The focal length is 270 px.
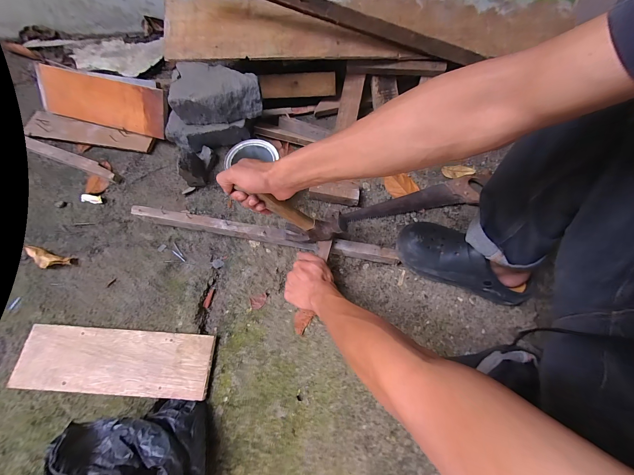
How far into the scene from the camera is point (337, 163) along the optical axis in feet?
1.09

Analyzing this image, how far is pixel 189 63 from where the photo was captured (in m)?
0.61

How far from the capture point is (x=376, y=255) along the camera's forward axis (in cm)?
57.6

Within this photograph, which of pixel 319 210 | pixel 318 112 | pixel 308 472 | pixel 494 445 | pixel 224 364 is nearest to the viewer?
pixel 494 445

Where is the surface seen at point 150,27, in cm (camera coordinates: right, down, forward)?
(-50.3, -63.7, 80.9)

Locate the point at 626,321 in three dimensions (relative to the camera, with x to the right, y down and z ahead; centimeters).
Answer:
(34.4, 9.4, 29.8)

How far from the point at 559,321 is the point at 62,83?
1.12 m

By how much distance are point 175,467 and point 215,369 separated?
0.514ft

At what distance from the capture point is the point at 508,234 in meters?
0.46

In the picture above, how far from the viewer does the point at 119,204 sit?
2.112 ft

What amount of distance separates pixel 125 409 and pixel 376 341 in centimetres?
52.4

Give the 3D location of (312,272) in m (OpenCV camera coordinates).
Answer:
(-0.009, 0.063, 0.487)

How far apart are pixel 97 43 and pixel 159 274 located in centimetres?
78.0

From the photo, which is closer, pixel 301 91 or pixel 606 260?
pixel 606 260

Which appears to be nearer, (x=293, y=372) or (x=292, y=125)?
(x=293, y=372)

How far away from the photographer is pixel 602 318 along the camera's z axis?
12.63 inches

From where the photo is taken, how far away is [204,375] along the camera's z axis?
1.642 feet

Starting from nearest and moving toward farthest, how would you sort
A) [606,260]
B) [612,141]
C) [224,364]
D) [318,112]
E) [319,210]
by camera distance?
[612,141]
[606,260]
[224,364]
[319,210]
[318,112]

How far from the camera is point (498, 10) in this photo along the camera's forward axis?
0.68 meters

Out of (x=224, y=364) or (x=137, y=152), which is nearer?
(x=224, y=364)

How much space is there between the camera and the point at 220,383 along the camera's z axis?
506 mm

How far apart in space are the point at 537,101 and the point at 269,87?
61.9 centimetres

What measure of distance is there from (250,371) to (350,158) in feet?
1.42
